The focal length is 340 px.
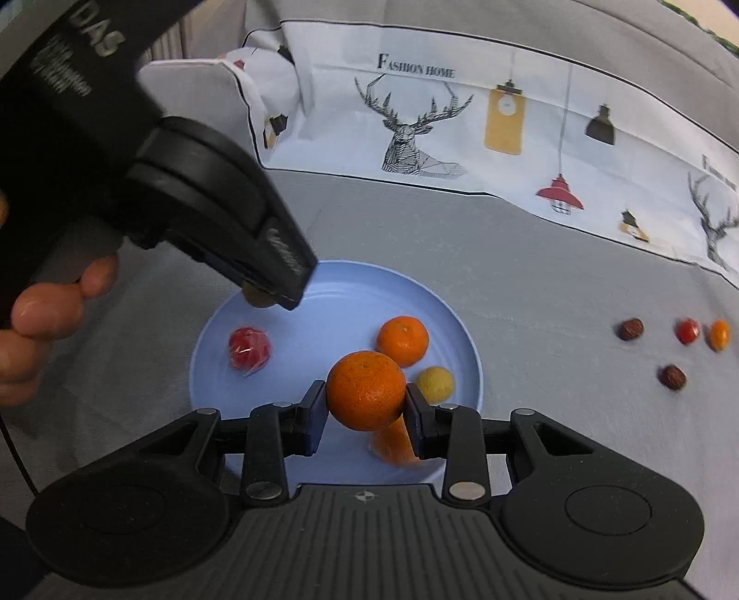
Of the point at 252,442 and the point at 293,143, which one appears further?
the point at 293,143

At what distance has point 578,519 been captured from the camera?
4.3cm

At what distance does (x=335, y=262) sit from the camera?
11.40 inches

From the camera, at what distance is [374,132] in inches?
19.58

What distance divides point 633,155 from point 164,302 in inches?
27.27

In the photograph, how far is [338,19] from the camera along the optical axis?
16.70 inches

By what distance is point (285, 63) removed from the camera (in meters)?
0.45

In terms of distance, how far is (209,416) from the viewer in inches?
3.47

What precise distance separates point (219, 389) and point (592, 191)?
56.6 cm

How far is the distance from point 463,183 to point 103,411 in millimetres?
486

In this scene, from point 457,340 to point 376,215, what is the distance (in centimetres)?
20.2

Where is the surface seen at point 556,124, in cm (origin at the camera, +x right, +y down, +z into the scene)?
(30.4, -29.8, 43.4)

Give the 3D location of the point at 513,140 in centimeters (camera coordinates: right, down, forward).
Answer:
(23.0, -26.8, 46.1)

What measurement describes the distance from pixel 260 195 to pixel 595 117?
0.58 metres

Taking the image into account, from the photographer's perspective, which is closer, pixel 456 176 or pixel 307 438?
pixel 307 438

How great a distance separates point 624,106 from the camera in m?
0.37

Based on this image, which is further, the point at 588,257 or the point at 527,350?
the point at 588,257

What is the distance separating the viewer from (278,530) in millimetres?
47

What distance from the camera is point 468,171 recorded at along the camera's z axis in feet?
1.52

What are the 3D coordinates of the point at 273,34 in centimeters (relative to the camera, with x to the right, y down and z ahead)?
(-16.7, -49.6, 45.6)

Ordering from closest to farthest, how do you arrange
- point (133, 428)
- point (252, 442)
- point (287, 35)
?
point (252, 442) < point (133, 428) < point (287, 35)

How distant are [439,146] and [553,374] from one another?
385 millimetres

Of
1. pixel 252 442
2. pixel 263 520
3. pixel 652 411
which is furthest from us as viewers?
pixel 652 411
